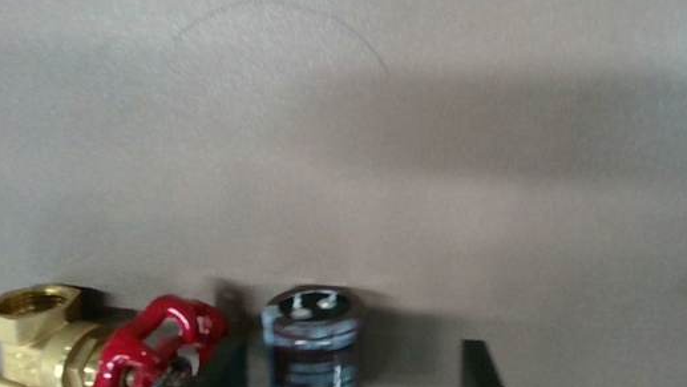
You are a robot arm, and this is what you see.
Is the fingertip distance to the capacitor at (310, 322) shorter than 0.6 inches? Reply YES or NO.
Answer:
NO
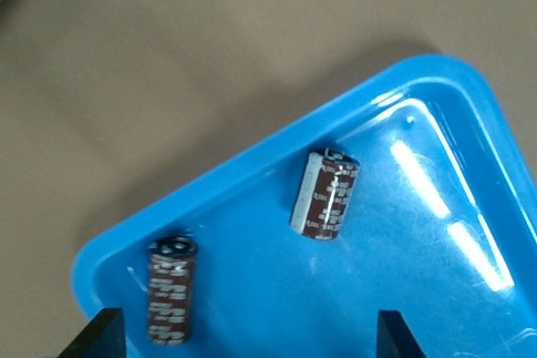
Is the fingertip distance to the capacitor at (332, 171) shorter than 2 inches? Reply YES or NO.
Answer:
NO
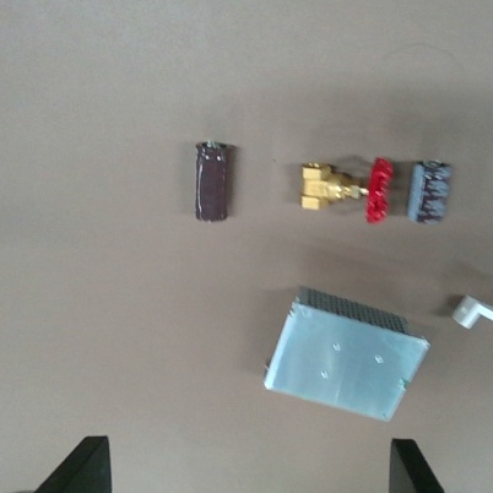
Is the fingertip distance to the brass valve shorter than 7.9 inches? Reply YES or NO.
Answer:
NO
